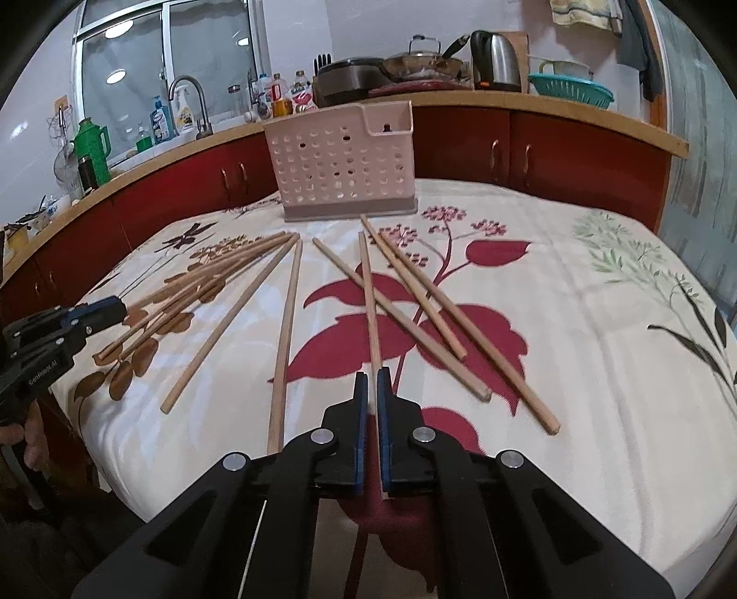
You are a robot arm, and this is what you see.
Which one is more in the foreground, point x=529, y=371 or point x=443, y=290? Answer in JSON.
Answer: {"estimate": "point x=529, y=371"}
Please verify whether the lens is less than 2 m from point x=164, y=138. Answer in JSON.
Answer: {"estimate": true}
What's the z-distance of point x=508, y=301 from the camera? (in m) No need to be exact. Answer in JSON.
Answer: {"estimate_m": 0.19}
How far is point x=164, y=138 from point x=312, y=282? (in m) No need to be exact. Answer in JSON.
Answer: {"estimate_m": 1.36}
Answer this for the image: point x=312, y=282 closer to the camera than point x=355, y=426? Answer in JSON.
Answer: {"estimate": false}
At what distance from the camera does point x=336, y=530 appear? (in m) No need to be exact. Answer in JSON.
Answer: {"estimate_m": 0.09}
How far from point x=443, y=290 is point x=336, y=530? (in m) No need to be exact. Answer in JSON.
Answer: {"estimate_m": 0.18}
